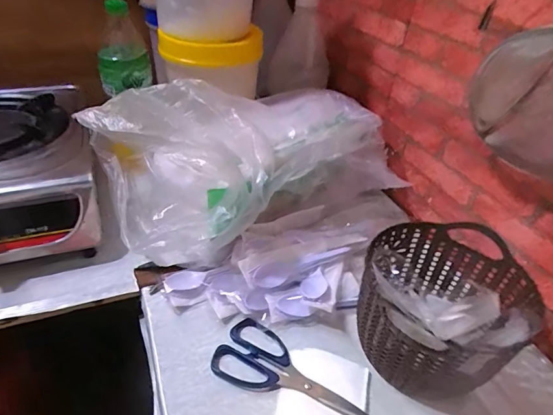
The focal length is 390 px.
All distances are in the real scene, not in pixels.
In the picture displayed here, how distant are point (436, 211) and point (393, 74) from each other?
0.699ft

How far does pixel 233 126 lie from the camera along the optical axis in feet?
1.521

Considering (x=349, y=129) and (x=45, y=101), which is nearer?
(x=349, y=129)

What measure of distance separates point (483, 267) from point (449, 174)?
150 millimetres

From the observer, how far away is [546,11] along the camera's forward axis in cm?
39.4

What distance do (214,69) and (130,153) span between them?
173 millimetres

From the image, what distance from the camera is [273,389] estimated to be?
1.349ft

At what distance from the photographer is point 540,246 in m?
0.458

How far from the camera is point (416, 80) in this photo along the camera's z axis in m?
0.562

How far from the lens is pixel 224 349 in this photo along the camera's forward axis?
1.433 feet

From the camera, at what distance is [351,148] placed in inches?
20.99

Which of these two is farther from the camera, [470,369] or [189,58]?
[189,58]

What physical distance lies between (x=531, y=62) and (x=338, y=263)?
0.302 metres

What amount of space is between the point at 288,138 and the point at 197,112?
13.3 centimetres

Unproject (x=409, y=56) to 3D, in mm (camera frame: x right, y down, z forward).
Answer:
(186, -213, 565)

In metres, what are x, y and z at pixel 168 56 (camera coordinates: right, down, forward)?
(-0.150, -0.210, 0.540)

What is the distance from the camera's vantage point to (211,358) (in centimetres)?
43.0

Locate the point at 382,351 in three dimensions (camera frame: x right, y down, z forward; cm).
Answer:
(10.5, 14.4, 40.1)

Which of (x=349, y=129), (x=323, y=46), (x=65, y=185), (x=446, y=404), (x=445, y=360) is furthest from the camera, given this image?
(x=323, y=46)

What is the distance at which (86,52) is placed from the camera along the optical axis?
0.603m

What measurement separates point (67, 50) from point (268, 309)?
0.503 m

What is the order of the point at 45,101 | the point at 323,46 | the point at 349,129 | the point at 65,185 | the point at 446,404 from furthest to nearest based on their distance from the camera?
the point at 323,46, the point at 45,101, the point at 349,129, the point at 65,185, the point at 446,404

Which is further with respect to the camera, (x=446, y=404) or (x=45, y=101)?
(x=45, y=101)
